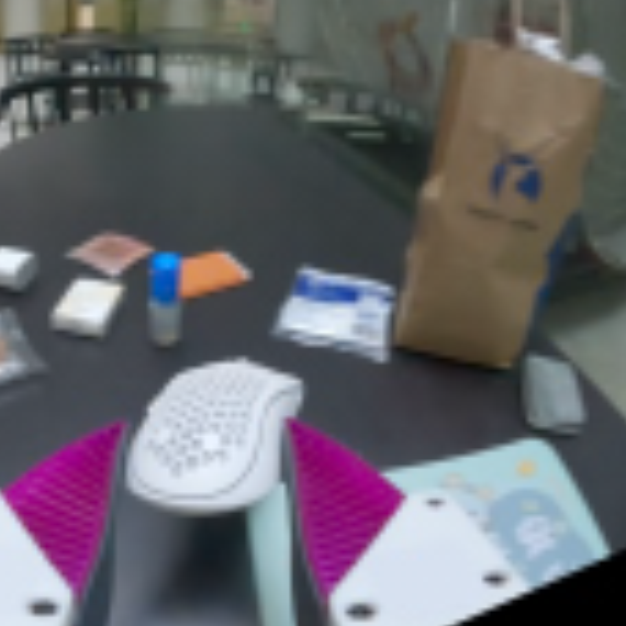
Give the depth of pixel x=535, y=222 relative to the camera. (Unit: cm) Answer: 37.1 cm.
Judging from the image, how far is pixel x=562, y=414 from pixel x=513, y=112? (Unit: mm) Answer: 267 mm.
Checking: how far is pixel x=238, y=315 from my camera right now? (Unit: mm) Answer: 473 mm.
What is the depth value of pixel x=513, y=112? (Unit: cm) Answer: 33.4 cm.
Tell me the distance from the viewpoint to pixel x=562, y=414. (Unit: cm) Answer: 39.8 cm.
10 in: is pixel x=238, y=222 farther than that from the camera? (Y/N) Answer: Y.
